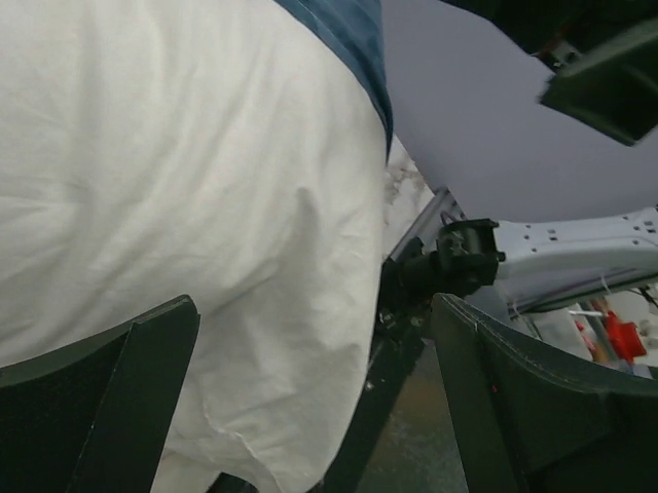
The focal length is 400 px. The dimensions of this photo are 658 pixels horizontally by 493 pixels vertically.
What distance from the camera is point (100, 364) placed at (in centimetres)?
8.7

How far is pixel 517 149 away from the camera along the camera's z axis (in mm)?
723

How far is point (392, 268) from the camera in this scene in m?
0.582

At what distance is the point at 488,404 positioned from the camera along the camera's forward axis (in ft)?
0.325

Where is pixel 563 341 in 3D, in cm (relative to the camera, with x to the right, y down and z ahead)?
(50.8, 19.7, 87.8)

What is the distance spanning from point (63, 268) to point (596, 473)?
0.145 meters

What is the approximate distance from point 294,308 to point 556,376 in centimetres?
13.6

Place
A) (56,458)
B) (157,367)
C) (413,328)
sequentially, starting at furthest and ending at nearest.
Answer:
(413,328) > (157,367) > (56,458)

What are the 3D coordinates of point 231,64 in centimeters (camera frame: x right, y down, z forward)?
(-3.8, -7.0, 15.0)

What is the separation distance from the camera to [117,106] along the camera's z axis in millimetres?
121

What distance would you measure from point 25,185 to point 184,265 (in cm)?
5.2

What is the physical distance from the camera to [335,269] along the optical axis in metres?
0.194

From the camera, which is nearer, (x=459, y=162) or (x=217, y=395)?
(x=217, y=395)

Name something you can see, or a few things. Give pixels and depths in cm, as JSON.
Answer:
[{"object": "pillowcase hem", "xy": [350, 31], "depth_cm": 20.0}, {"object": "pillow", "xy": [185, 195], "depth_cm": 13.9}]

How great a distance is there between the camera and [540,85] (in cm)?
66.1

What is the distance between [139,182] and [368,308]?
13.1cm

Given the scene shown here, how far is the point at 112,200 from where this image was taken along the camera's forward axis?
12.7 cm

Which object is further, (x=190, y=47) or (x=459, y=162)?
(x=459, y=162)
